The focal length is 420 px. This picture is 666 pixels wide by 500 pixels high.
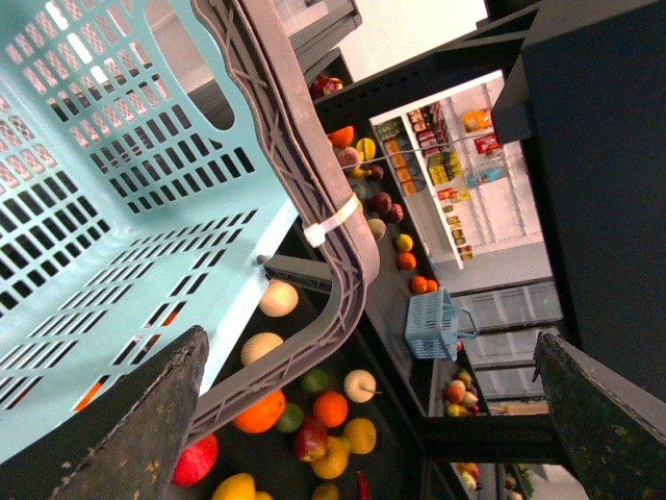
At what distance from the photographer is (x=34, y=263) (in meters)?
0.348

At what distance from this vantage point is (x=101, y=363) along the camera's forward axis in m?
0.254

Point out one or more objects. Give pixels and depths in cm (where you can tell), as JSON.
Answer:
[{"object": "teal basket", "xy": [125, 189], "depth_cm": 41.5}, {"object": "grey handle", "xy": [312, 178], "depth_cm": 17.3}, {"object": "white tie", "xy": [331, 220]}]

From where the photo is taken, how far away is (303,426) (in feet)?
2.743

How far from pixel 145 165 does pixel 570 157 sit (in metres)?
0.376

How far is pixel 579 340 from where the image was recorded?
1.434ft

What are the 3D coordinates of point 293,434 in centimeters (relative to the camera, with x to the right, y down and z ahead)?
(-7.8, 36.7, 83.9)

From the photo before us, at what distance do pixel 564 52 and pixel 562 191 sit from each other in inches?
4.29

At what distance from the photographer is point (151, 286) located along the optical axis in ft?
1.052

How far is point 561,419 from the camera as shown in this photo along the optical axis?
0.090 meters

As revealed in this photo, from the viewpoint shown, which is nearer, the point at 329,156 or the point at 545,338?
the point at 545,338

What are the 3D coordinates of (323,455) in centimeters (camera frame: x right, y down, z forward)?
(-1.9, 40.7, 83.4)

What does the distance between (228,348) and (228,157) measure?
7.69 inches

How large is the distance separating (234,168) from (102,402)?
0.333m

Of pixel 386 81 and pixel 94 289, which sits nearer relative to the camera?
pixel 94 289

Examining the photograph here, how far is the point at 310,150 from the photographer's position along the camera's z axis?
0.173 metres

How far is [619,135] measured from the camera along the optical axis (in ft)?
0.982
